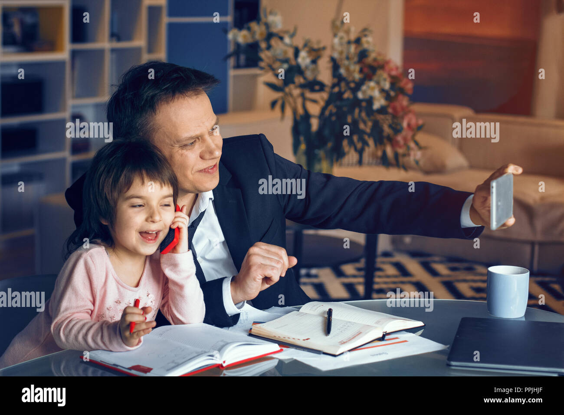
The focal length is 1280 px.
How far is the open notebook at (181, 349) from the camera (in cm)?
241.3
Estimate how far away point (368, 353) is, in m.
2.455
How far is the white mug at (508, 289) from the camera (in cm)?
265.1
